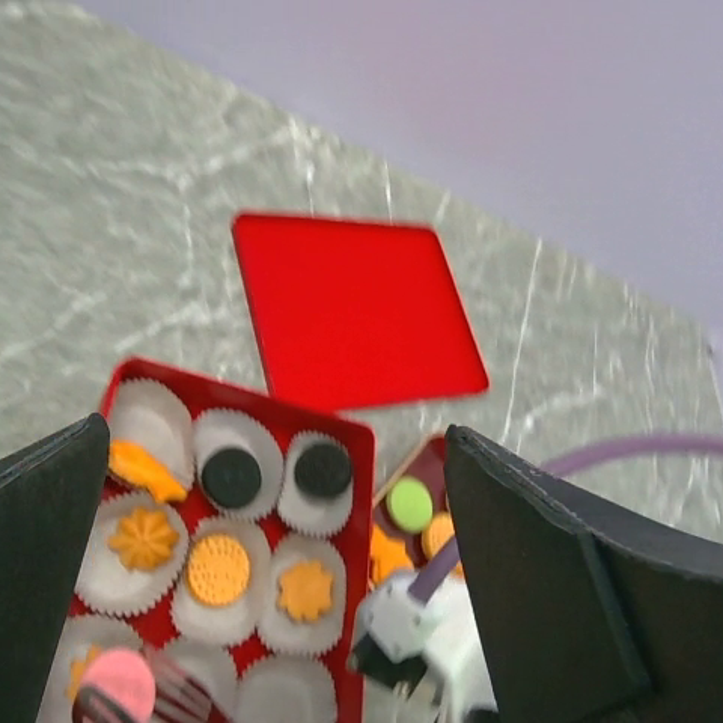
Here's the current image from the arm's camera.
Prompt: Which half, top or bottom, does the pink cookie at <113, 666> occupy after the frame is given a three-quarter turn anticlockwise?
[A] top
[B] bottom
Response: A

Prompt: Between the pink cookie at <113, 666> and the image centre, which has the smaller pixel x-coordinate, the object or the centre?
[A] the centre
[B] the object
Response: B

